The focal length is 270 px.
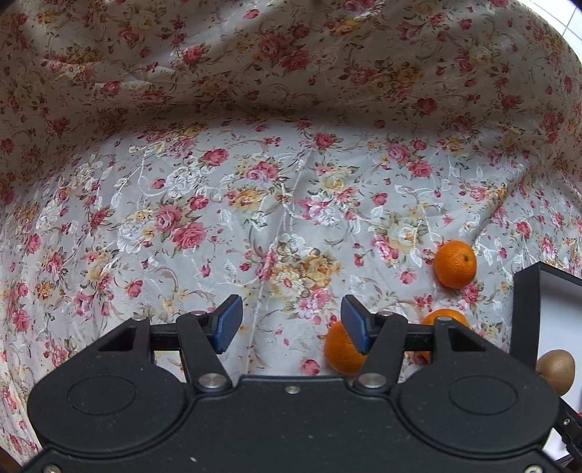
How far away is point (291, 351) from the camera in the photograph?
0.18 m

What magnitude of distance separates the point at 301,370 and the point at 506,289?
0.21 m

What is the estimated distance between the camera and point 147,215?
0.742ft

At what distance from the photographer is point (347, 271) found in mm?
212

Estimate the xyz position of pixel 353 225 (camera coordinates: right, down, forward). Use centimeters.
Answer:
(5.1, -1.0, 22.9)

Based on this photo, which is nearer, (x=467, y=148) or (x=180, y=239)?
(x=180, y=239)

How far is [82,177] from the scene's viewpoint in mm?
244

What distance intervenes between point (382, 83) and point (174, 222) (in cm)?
24.8

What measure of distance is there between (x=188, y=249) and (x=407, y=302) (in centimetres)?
18.4

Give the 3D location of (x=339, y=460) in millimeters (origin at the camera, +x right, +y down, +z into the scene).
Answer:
(8, 41, 37)

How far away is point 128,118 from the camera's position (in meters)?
0.28

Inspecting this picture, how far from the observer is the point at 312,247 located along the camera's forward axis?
0.22 m

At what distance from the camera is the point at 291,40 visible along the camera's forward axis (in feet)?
0.70

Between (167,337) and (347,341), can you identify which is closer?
(167,337)

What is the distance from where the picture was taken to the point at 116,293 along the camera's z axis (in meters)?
0.19

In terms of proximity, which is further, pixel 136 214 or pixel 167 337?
pixel 136 214

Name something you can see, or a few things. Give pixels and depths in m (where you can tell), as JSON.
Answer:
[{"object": "floral cloth", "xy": [255, 182], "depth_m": 0.243}, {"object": "kiwi", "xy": [557, 371]}]

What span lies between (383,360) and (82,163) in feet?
1.20
